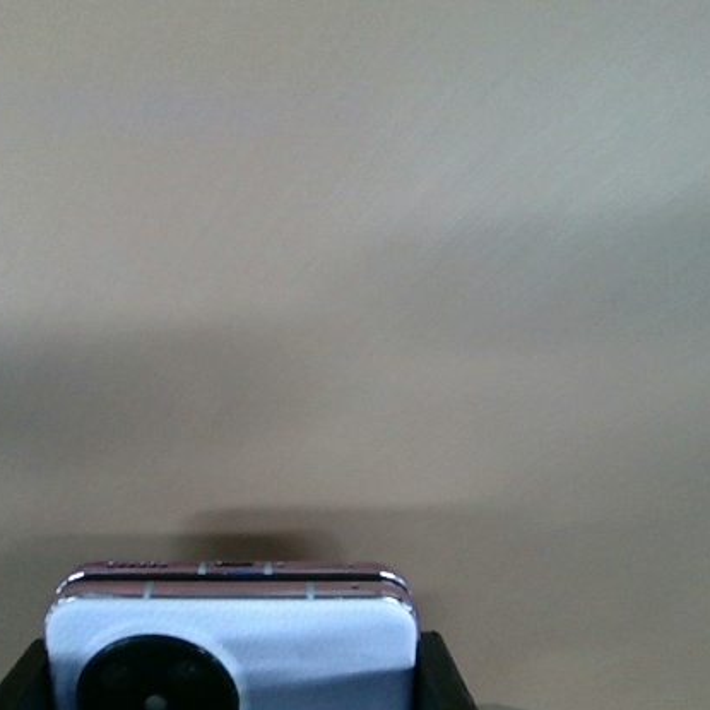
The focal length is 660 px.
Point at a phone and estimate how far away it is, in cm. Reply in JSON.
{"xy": [233, 692], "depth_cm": 13.2}
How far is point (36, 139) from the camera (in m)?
0.161
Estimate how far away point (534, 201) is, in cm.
16.1
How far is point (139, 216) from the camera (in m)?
0.164
